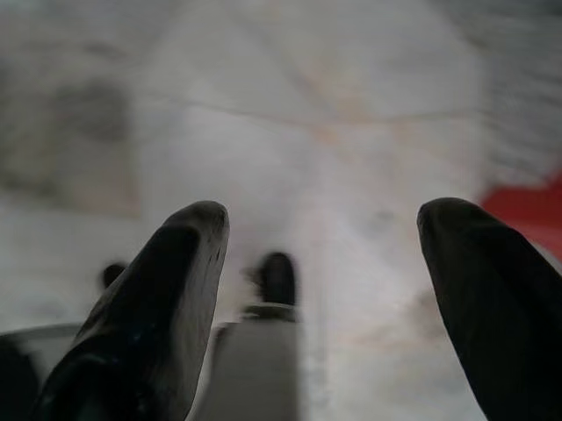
depth of the surface at [338, 320]
In camera coordinates, the surface at [338, 320] has a depth of 76.1 centimetres.
How much distance separates the camera from the surface at [38, 74]?
The distance between the lens and the surface at [38, 74] is 75.7 centimetres.
Which is closer to the camera if you compare the surface at [32, 63] and the surface at [440, 220]?
Between the surface at [32, 63] and the surface at [440, 220], the lens is nearest to the surface at [440, 220].
What's the z-distance of the surface at [386, 223] from the camera?
In camera coordinates, the surface at [386, 223] has a depth of 70.8 centimetres.
which is nearer, the surface at [87, 98] or the surface at [482, 257]
Out of the surface at [87, 98] and the surface at [482, 257], closest to the camera is the surface at [482, 257].
Can you estimate how far the surface at [338, 320] is from the surface at [38, 74]?
The distance from the surface at [38, 74] to the surface at [338, 320] is 83.1 centimetres.
Judging from the image, how far is the surface at [386, 223] from the surface at [87, 98]?
distance from the surface at [386, 223] to the surface at [87, 98] is roughly 67.7 centimetres
In three-dimensional space, how far apart are the surface at [440, 220] and the surface at [482, 257]?
Taking depth into account, the surface at [440, 220] and the surface at [482, 257] are 2.2 centimetres apart.
